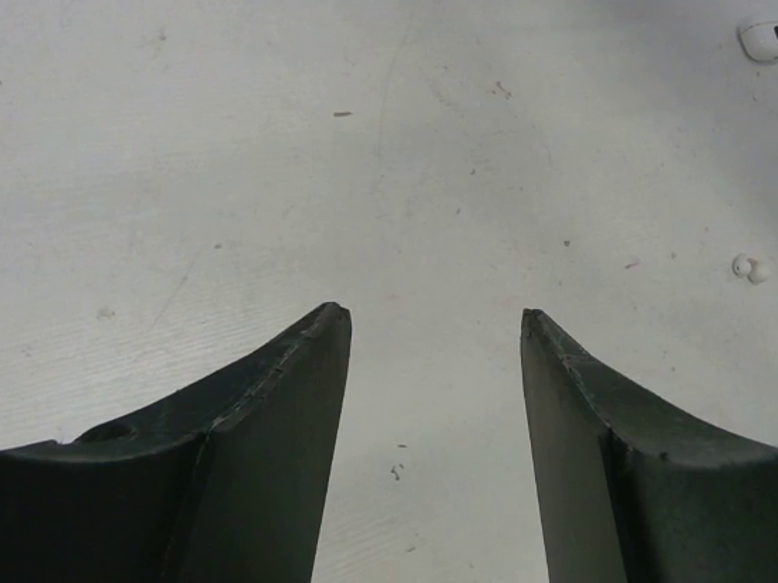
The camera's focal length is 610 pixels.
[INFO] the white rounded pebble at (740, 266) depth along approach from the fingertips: 226 mm.
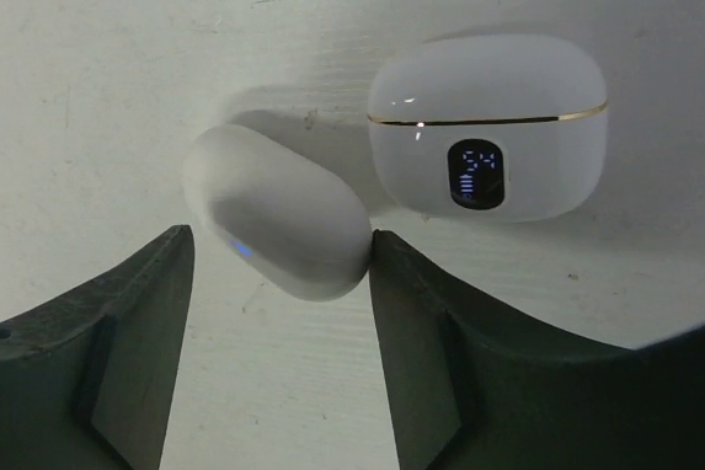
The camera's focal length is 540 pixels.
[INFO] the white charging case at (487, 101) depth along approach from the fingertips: 5 mm.
